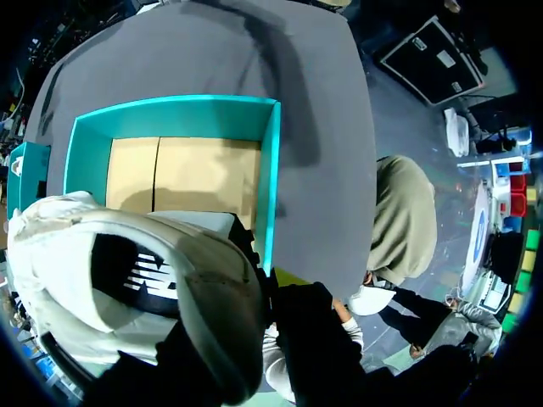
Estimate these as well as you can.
Q1. Report the depth value at the box at (174, 114).
A. 22.8 cm B. 11.3 cm C. 16.0 cm
A1. A

Q2. Tell me the distance between the surface at (155, 193) and the box at (174, 114).
A. 16.9 cm B. 11.1 cm
A2. A

Q3. Depth of the surface at (155, 193) from the viewer?
A. 47.8 cm B. 31.7 cm C. 21.1 cm
A3. B

Q4. Which would the camera see as farther away: the surface at (271, 135) or the surface at (172, 124)?
A. the surface at (172, 124) B. the surface at (271, 135)
A4. A

Q5. Camera distance of the surface at (272, 147)?
A. 20.8 cm B. 9.6 cm
A5. A

Q6. what is distance of the surface at (243, 80) to the camera
A. 15.3 cm B. 33.4 cm C. 72.6 cm D. 7.0 cm
A6. B

Q7. What's the camera's distance to the surface at (306, 218)?
A. 36.2 cm B. 25.1 cm C. 17.4 cm D. 12.1 cm
A7. A

Q8. Could you work out the distance between the surface at (271, 135) and the surface at (172, 124)?
A. 37.3 cm B. 18.1 cm
A8. B

